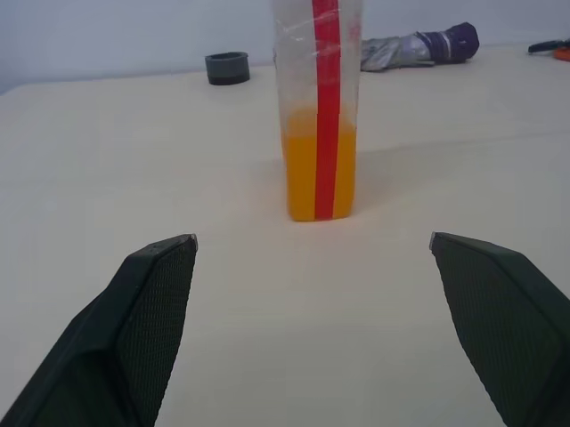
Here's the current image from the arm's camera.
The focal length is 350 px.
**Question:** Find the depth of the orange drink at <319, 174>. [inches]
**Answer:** 8.2 in.

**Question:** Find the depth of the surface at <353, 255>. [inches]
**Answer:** 7.6 in.

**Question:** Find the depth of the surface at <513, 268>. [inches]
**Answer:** 2.8 in.

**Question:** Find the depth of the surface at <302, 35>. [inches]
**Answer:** 6.7 in.

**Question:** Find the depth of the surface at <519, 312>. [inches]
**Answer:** 2.6 in.

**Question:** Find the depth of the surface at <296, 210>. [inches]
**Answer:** 8.7 in.

